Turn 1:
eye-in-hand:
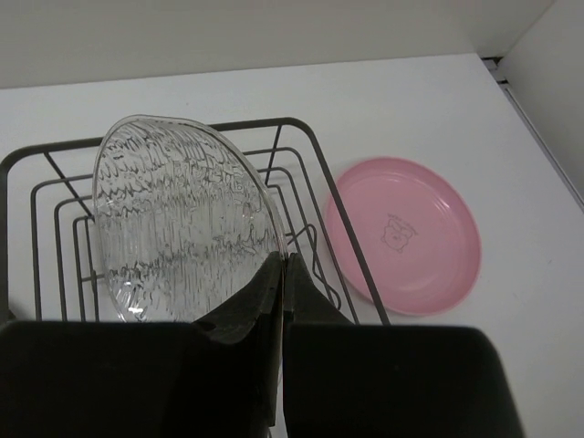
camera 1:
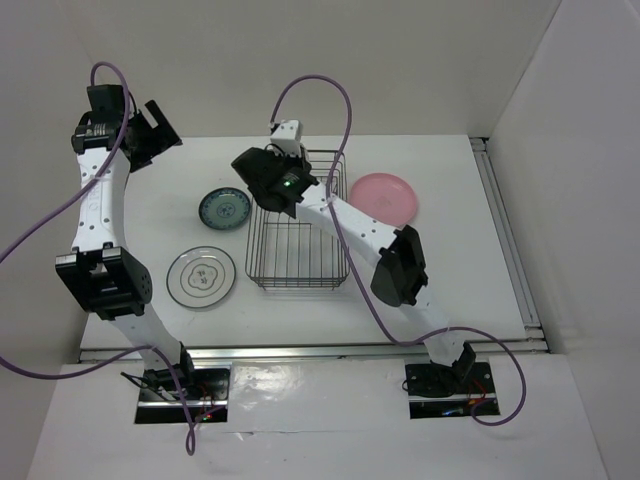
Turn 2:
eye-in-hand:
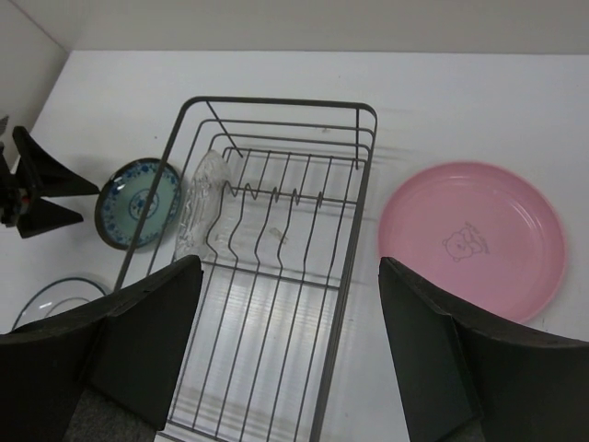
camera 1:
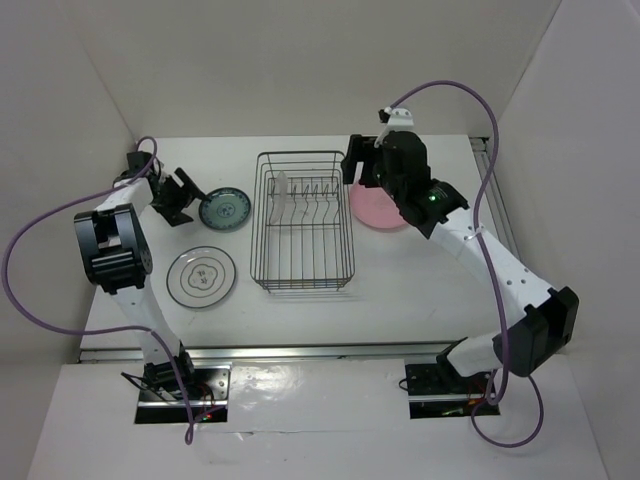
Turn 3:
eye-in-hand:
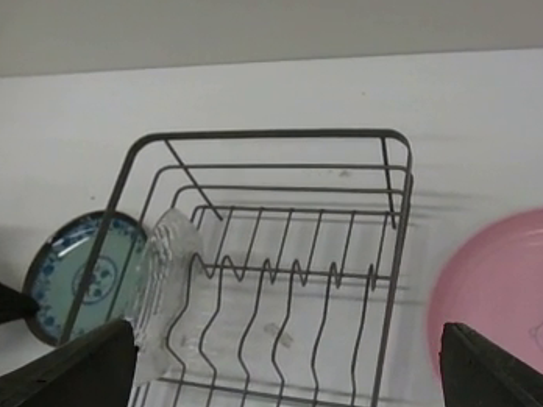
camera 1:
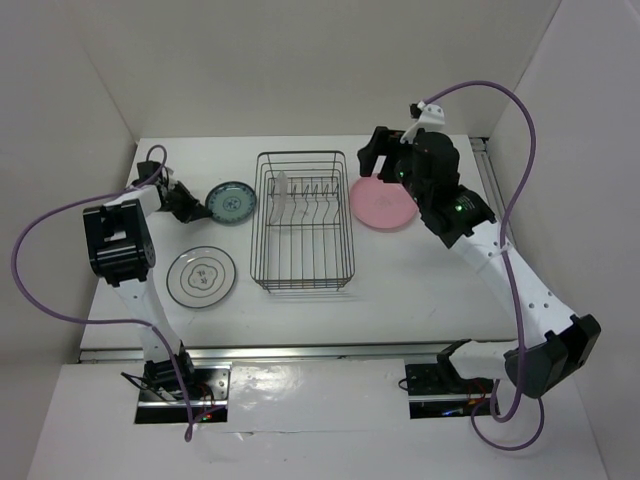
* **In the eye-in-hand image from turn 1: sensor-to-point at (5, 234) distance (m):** 0.238
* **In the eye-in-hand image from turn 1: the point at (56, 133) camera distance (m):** 0.392
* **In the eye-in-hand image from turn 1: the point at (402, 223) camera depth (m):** 0.445
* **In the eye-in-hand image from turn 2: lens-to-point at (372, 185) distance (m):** 0.479
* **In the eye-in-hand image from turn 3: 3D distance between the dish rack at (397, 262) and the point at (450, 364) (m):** 0.322
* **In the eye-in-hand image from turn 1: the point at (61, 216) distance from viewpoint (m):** 0.357
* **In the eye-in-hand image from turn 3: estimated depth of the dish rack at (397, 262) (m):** 0.451
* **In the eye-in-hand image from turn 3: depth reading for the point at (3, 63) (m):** 0.835
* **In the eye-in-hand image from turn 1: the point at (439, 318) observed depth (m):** 0.407
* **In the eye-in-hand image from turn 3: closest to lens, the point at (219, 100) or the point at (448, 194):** point at (448, 194)
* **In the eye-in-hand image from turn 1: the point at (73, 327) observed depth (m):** 0.033
